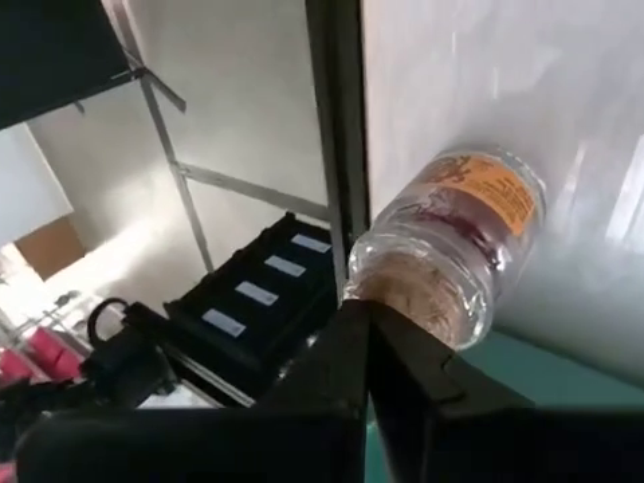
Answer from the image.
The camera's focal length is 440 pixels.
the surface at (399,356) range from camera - 0.075 meters
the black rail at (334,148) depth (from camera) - 0.173 meters
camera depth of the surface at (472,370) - 0.068 meters
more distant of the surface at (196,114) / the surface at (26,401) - the surface at (196,114)
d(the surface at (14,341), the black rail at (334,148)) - 4.048 meters
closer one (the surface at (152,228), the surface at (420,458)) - the surface at (420,458)
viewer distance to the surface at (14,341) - 3.355 meters
